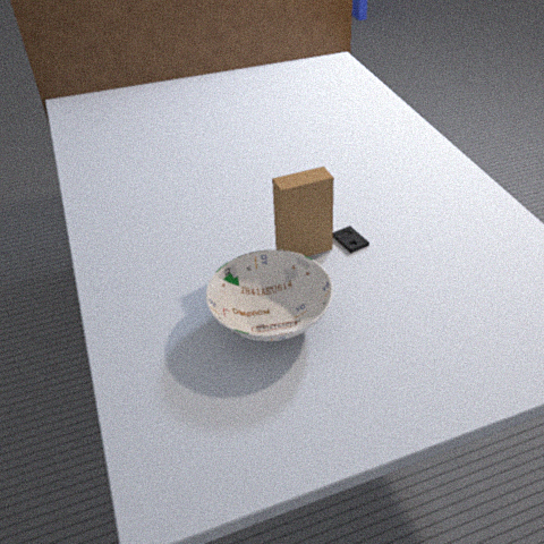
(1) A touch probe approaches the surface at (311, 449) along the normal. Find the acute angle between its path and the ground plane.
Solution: 90 deg.
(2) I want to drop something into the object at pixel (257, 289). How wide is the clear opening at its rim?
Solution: 20.5 cm.
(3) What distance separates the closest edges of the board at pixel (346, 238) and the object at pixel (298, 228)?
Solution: 1.6 cm.
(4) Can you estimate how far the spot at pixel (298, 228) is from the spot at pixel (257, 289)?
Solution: 13.8 cm.
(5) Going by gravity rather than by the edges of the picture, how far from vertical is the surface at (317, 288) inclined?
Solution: 43 deg.
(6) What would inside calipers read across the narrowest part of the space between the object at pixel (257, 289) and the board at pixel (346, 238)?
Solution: 13.2 cm.
